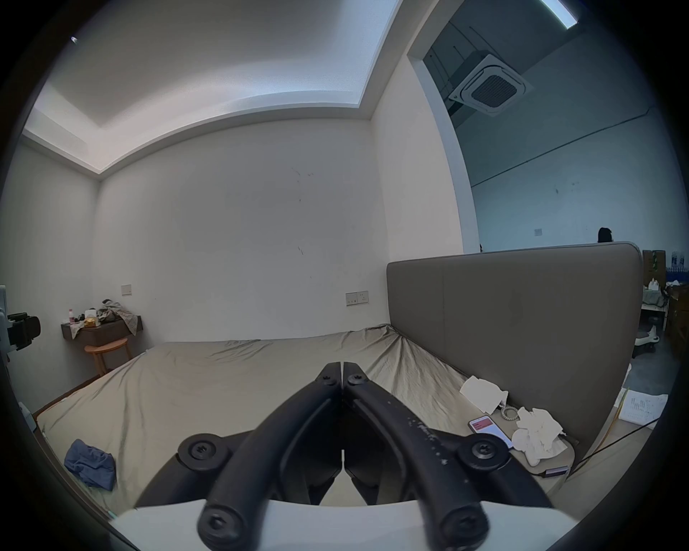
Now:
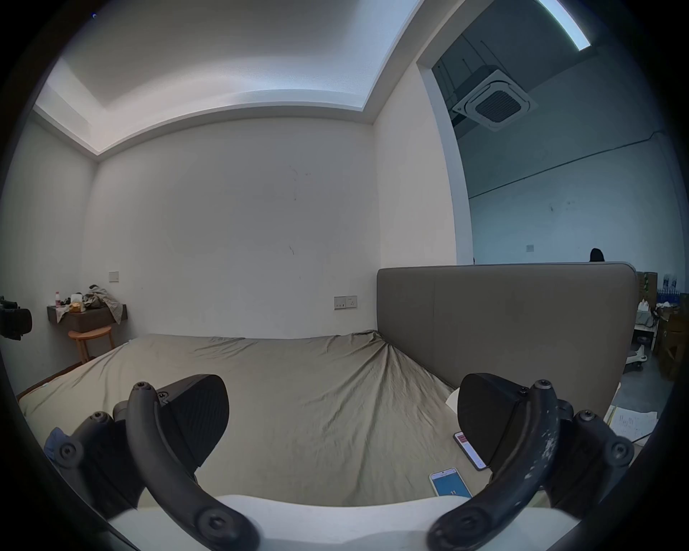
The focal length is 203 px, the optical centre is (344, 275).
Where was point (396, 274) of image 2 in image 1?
[404, 267]
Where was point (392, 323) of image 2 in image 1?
[403, 316]
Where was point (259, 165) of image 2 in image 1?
[261, 170]
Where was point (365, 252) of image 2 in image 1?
[373, 247]
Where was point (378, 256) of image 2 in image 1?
[386, 250]
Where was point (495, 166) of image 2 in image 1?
[496, 152]
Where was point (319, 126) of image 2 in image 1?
[317, 126]
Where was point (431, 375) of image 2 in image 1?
[444, 364]
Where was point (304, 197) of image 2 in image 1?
[308, 197]
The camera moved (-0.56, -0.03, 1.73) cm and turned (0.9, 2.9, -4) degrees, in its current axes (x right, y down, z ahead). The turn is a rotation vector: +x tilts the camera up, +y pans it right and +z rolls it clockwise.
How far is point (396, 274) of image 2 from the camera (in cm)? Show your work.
Match in image 1: (404, 267)
Lens distortion: small
With the camera's turn undone = (404, 267) rotated by (-0.9, -2.9, 4) degrees = (393, 274)
Shift in x = 393 - 396 = -3 px, too small to triangulate
Depth by eye ~ 118.9 cm
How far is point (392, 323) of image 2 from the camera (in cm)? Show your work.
Match in image 1: (403, 316)
Lens distortion: small
With the camera's turn undone = (403, 316) rotated by (-0.9, -2.9, 4) degrees = (389, 322)
Shift in x = 389 - 392 = -3 px, too small to triangulate
Depth by eye ~ 126.2 cm
